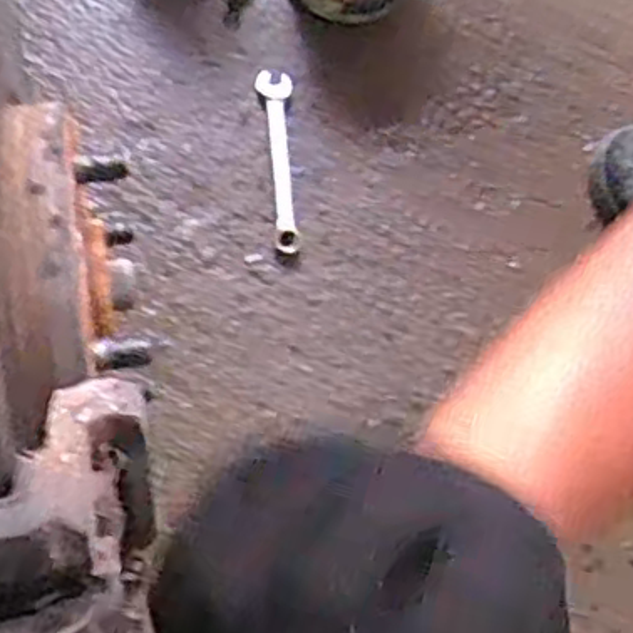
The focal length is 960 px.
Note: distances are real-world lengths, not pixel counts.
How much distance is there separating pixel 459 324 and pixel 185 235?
8.24 inches

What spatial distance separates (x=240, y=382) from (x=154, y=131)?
204mm

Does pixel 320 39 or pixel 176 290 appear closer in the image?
pixel 176 290

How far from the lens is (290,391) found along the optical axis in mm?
679

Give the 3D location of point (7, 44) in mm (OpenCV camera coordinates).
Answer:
(-243, -214, 717)

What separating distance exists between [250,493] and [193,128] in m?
0.534

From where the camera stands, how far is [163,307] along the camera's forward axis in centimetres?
67.9

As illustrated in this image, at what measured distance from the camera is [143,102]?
0.719 m

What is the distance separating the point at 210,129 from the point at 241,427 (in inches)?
8.97

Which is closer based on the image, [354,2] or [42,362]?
[42,362]

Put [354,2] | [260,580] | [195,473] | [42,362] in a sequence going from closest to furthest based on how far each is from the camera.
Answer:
[260,580] < [42,362] < [195,473] < [354,2]

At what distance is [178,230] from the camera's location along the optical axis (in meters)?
0.698

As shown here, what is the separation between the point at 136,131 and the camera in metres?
0.713

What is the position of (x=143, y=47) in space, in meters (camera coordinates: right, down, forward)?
(-0.136, -0.212, 0.730)

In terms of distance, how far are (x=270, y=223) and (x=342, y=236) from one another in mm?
55

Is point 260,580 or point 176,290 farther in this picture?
point 176,290

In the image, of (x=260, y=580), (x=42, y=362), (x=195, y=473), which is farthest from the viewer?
(x=195, y=473)

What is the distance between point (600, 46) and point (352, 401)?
0.364 m

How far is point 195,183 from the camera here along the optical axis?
70.9 cm

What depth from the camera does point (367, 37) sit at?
76.0 centimetres

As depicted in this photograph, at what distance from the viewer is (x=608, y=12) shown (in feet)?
2.650

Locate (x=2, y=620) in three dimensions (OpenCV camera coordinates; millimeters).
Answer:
(-83, 80, 253)

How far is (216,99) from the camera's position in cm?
72.9
